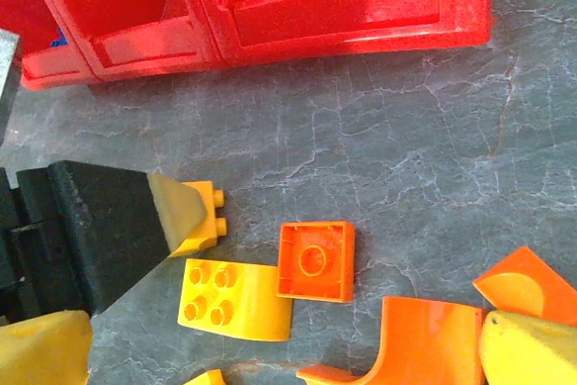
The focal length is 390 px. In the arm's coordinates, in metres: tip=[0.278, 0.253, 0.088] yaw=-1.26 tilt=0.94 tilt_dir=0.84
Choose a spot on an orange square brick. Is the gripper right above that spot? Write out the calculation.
Orange square brick: pixel (316, 260)
Spot straight below the gripper: (373, 324)
Gap right in the picture: about -0.027 m
Gap up in the picture: about 0.025 m
Picture right, in the arm's axes = (cos(yaw), sin(yaw)) = (cos(-1.26), sin(-1.26)) = (0.306, -0.952)
Picture up, in the arm's axes = (-sin(yaw), cos(yaw)) = (0.952, 0.306)
Move = gap right * picture right + gap up * picture up = -0.027 * (0.306, -0.952) + 0.025 * (0.952, 0.306) = (0.016, 0.033) m
Target = tip + move = (0.278, 0.253) + (0.016, 0.033) = (0.294, 0.286) m
Distance to move = sqrt(0.016^2 + 0.033^2) = 0.037 m
Lined up (within 0.02 m)? 0.037 >= 0.02, so no
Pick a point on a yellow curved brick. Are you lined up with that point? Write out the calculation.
Yellow curved brick: pixel (232, 298)
Spot straight below the gripper: (373, 324)
Gap right in the picture: about -0.064 m
Gap up in the picture: about 0.011 m
Picture right, in the arm's axes = (cos(yaw), sin(yaw)) = (cos(-1.26), sin(-1.26)) = (0.306, -0.952)
Picture up, in the arm's axes = (-sin(yaw), cos(yaw)) = (0.952, 0.306)
Move = gap right * picture right + gap up * picture up = -0.064 * (0.306, -0.952) + 0.011 * (0.952, 0.306) = (-0.009, 0.064) m
Target = tip + move = (0.278, 0.253) + (-0.009, 0.064) = (0.269, 0.317) m
Distance to move = sqrt((-0.009)^2 + 0.064^2) = 0.065 m
Lined up (within 0.02 m)? 0.065 >= 0.02, so no
